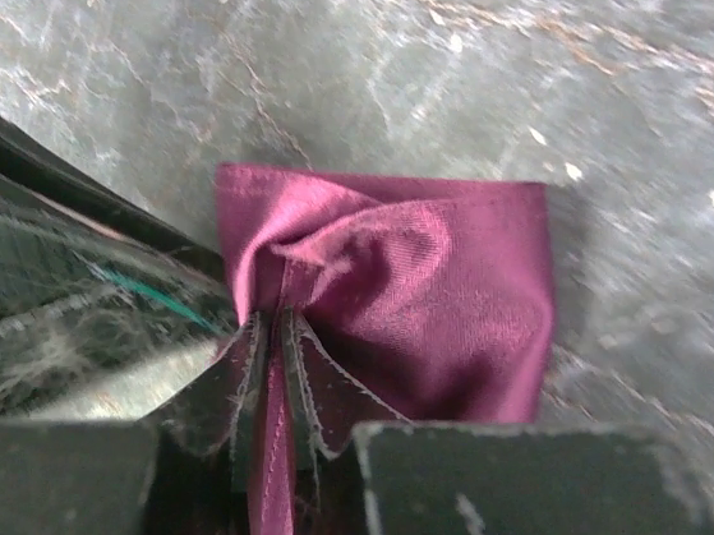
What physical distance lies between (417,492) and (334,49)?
0.138m

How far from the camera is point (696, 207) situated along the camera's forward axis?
114 millimetres

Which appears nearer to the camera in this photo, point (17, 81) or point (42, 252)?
point (42, 252)

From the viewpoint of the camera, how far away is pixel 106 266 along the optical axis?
0.404 feet

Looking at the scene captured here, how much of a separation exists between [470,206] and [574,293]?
28mm

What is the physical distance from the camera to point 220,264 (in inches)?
6.01

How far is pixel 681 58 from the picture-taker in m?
0.113

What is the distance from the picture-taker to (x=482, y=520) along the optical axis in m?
0.032

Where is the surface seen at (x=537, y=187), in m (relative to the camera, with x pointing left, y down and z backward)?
(-0.038, -0.018, -0.126)

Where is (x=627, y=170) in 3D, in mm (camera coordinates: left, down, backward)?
(-54, -20, -119)

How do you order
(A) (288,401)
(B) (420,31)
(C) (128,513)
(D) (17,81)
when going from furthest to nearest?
(D) (17,81), (B) (420,31), (A) (288,401), (C) (128,513)

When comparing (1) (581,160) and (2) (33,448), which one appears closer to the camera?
(2) (33,448)

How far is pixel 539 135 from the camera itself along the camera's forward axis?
12.6 centimetres

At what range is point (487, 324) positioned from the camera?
4.96 inches

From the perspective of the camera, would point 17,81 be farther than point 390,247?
Yes

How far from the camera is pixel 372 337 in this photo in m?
0.133

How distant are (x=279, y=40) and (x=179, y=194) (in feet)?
0.197

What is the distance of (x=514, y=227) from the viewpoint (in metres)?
0.125

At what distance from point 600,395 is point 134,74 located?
174 millimetres

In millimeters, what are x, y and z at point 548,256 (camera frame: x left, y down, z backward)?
(-40, -3, -125)

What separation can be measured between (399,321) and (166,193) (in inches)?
3.92

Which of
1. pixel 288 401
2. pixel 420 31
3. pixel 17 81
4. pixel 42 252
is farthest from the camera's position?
pixel 17 81

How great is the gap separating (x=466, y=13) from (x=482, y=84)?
0.058ft
